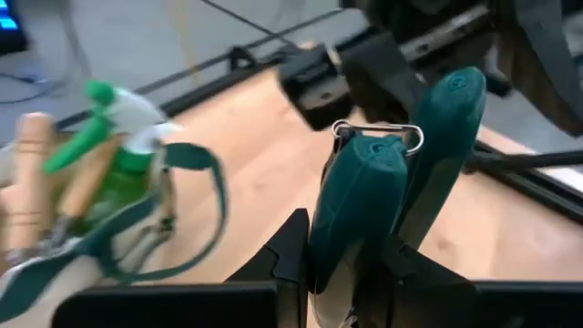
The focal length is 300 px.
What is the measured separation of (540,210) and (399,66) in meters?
0.550

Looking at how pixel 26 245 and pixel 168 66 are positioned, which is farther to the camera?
pixel 168 66

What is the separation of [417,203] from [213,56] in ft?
8.193

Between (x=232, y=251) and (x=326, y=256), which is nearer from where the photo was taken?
(x=326, y=256)

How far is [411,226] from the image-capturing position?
0.096m

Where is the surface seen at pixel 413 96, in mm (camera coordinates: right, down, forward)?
(56, -34, 139)

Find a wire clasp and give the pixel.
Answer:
(378, 132)

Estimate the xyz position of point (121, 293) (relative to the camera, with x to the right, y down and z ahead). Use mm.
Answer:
(-21, 15, 35)

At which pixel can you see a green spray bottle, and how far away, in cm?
(114, 169), 24.6 cm

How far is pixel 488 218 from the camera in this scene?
1.575ft

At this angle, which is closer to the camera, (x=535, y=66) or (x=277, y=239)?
(x=277, y=239)

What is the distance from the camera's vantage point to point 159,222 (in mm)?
239

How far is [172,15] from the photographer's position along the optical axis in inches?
104.17

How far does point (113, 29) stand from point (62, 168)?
8.680 ft

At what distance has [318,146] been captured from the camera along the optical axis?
0.521 meters

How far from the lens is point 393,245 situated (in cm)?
7.3

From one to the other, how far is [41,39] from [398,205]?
9.038 ft

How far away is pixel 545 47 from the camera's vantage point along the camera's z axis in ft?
0.402

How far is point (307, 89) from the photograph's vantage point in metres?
0.176
